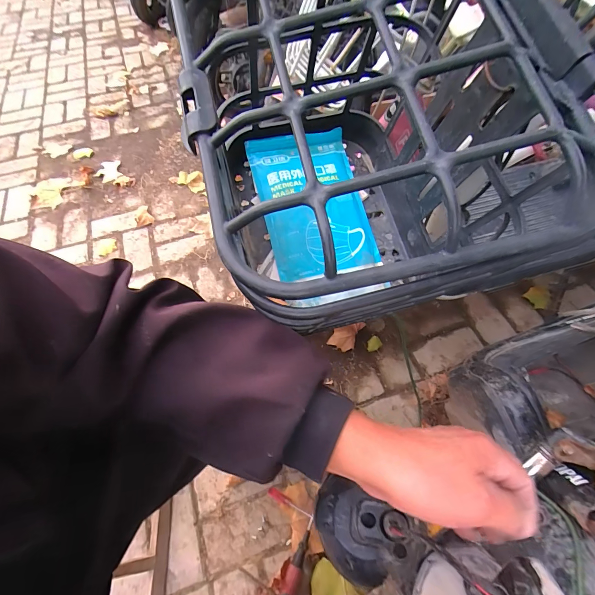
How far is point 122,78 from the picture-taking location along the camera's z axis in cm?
169.9

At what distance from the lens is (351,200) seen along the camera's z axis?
42.0 centimetres

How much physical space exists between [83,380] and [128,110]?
1.796 meters

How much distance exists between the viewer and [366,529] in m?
0.366

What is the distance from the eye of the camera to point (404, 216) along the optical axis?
41.2 cm

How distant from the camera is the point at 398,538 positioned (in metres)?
0.356

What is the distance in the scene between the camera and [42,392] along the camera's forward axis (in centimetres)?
21.1

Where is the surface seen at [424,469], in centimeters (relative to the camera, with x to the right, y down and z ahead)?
(8.6, 11.6, 21.6)

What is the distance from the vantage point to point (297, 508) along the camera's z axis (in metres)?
0.670

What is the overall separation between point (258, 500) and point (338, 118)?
737mm

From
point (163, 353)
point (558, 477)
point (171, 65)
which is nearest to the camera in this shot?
point (163, 353)

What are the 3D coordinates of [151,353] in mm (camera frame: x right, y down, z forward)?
(-112, 43, 245)

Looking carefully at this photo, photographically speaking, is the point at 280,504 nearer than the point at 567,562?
No

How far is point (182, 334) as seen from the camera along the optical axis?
25.2cm

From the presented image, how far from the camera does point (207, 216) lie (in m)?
1.136

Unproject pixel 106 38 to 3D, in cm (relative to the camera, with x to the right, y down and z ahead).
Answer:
(-117.5, -159.4, 197.0)

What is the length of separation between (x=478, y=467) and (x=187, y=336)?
0.754ft

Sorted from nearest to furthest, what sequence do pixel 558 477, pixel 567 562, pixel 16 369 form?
pixel 16 369 → pixel 567 562 → pixel 558 477

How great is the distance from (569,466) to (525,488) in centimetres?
25.1

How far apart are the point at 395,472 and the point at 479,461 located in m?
0.061

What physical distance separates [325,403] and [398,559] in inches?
9.87

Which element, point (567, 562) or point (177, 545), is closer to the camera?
point (567, 562)

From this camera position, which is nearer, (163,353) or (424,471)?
(424,471)
